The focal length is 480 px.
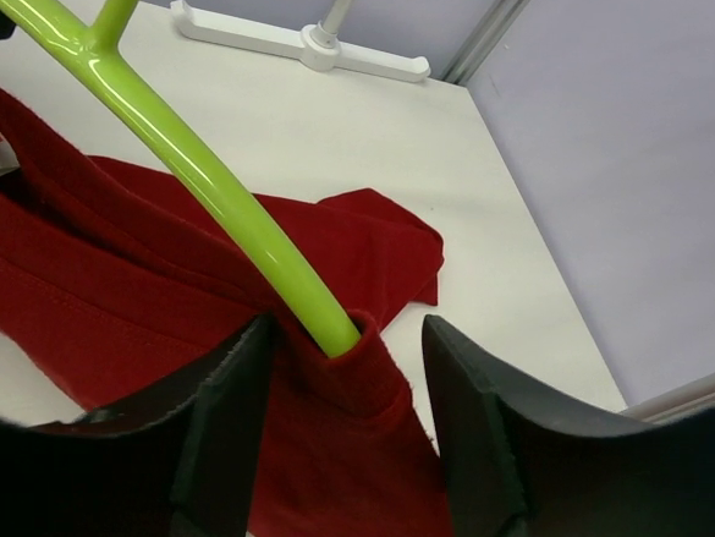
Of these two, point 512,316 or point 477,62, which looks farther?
point 477,62

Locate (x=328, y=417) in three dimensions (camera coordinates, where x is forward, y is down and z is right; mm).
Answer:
(128, 40, -8)

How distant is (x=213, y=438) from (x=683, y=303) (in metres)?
0.580

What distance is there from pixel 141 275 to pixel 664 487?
0.442ft

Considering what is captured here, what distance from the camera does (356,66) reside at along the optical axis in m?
0.658

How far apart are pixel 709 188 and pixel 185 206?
1.724 ft

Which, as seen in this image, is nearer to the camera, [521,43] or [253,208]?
[253,208]

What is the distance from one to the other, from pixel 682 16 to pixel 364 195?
1.314ft

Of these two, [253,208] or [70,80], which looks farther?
[70,80]

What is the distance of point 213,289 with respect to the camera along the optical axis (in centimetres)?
13.9

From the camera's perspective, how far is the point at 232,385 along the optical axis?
0.100m

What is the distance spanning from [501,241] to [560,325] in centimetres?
12.6

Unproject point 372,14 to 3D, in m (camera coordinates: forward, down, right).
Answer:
(0.680, -0.365, 0.021)

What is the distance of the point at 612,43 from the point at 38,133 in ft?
2.158

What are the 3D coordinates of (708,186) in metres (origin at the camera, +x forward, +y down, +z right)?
(0.501, -0.086, 0.369)

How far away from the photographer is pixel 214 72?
527 mm

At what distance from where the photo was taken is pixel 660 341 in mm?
543

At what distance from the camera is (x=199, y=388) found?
0.088 meters

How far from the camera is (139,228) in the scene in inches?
5.33

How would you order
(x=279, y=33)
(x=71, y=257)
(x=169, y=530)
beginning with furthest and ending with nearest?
1. (x=279, y=33)
2. (x=71, y=257)
3. (x=169, y=530)

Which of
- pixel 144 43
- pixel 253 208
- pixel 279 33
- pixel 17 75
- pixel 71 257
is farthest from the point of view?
pixel 279 33

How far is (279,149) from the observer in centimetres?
51.4

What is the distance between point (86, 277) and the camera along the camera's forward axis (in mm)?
143
